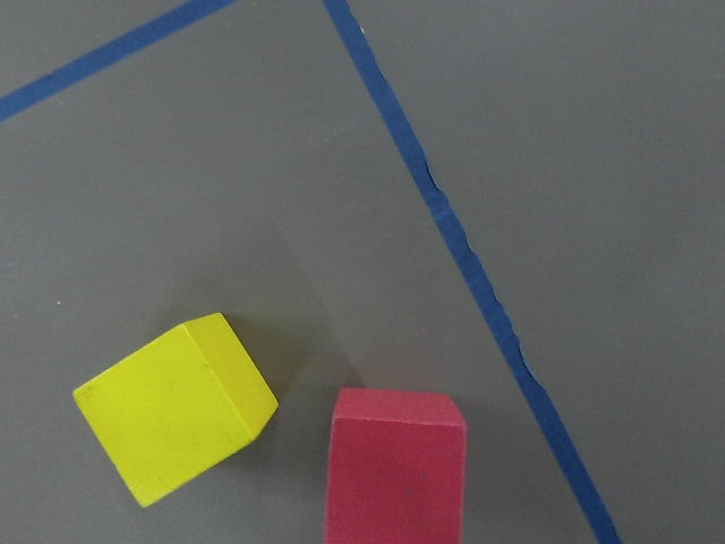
Query: how far is pixel x=487, y=223 from pixel x=66, y=141 in real life
Tell me briefly.
Result: Around 19.8 centimeters.
Query: How far away from the viewer does pixel x=552, y=484 sit? Answer in a sentence.
Result: The camera is 24.0 centimeters from pixel x=552, y=484.
Query: How far does pixel x=66, y=141 lie from the point of view of this shot? Tell me briefly.
Result: Around 24.3 centimeters.
Query: From the camera, how far is pixel x=544, y=370? Tell me briefly.
Result: 24.0 centimeters.
Query: Compute the depth of pixel x=487, y=223 in camera coordinates. Answer in a sentence.
Result: The depth is 24.1 centimeters.
Query: Estimate depth: pixel x=494, y=304. Tell me briefly.
Result: Around 24.1 centimeters.
